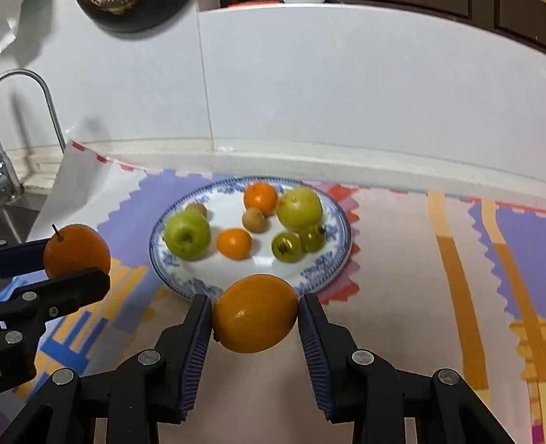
| larger camera distance pixel (270,23) or pixel (98,221) | Pixel (98,221). |
| estimated depth of pixel (143,36) | 33 centimeters. |
| further back: pixel (132,107) or pixel (267,258) | Pixel (132,107). |
| distance camera to the colourful mat at (467,275) | 27 centimeters. |
